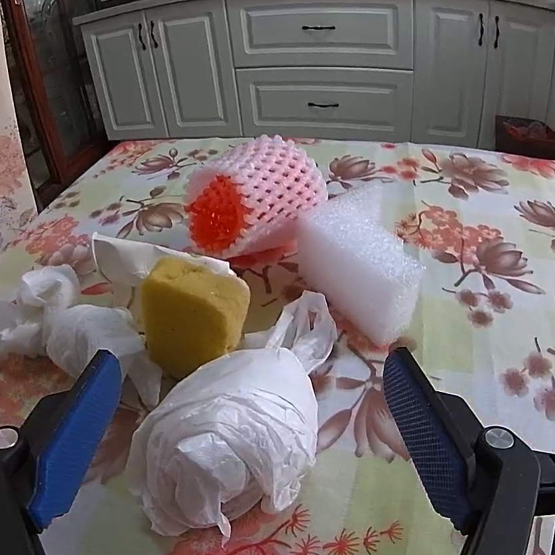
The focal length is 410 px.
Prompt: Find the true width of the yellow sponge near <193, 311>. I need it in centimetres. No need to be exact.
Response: 5 centimetres.

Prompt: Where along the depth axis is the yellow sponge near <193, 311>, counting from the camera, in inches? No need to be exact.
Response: 7 inches.

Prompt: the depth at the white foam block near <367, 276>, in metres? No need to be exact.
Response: 0.21 metres.

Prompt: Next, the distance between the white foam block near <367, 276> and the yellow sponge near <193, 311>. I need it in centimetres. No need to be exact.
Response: 9 centimetres.

